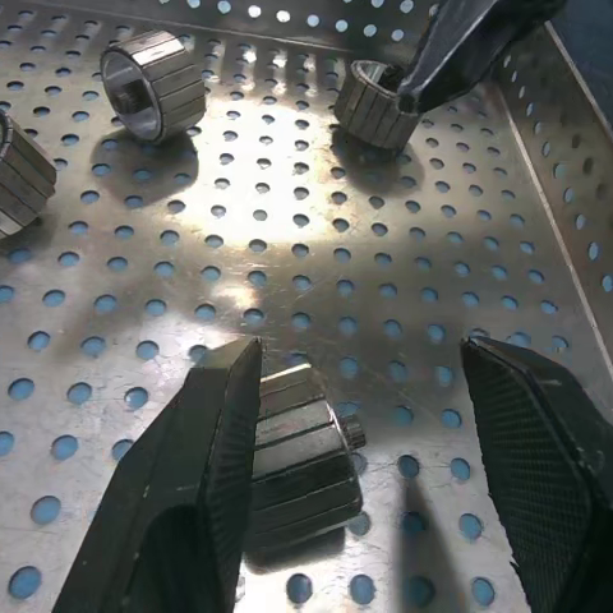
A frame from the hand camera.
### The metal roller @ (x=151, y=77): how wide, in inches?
1.4 in

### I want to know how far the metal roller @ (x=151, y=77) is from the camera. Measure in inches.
6.7 in

